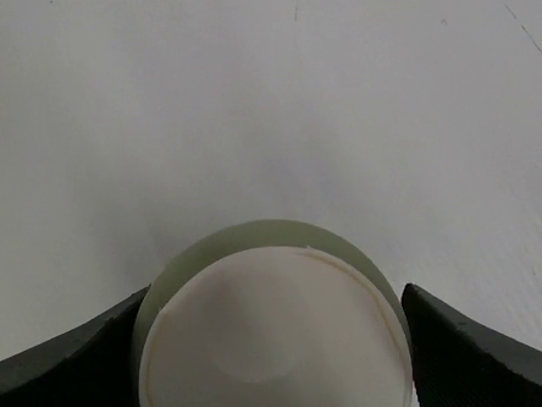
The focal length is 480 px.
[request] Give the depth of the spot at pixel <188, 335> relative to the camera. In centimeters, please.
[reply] The camera is 9.1 cm from the spot at pixel <188, 335>.
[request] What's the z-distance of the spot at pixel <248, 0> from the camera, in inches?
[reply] The camera is 10.3 in from the spot at pixel <248, 0>.
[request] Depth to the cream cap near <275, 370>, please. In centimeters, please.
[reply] Depth: 9.4 cm.
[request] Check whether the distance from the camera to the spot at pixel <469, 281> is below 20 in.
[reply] yes
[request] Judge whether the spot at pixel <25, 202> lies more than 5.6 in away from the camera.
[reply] yes
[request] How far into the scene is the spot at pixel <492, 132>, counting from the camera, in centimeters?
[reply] Somewhere near 24.9 cm.
